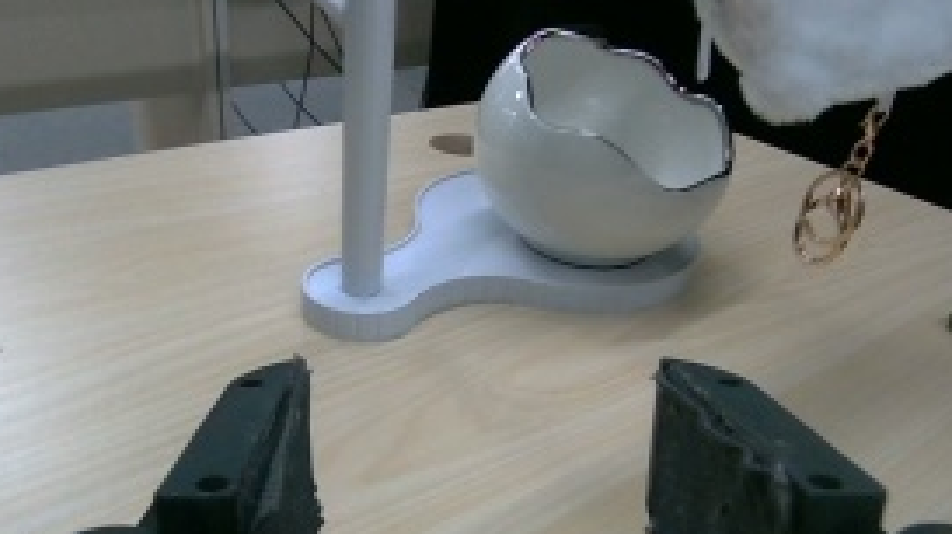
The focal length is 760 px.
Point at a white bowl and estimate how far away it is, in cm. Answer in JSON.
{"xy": [605, 144], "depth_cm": 34.0}
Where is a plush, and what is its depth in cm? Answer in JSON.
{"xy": [838, 22], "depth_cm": 23.5}
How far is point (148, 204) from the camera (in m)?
0.46
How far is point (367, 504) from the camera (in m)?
0.27
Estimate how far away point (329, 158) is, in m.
0.55
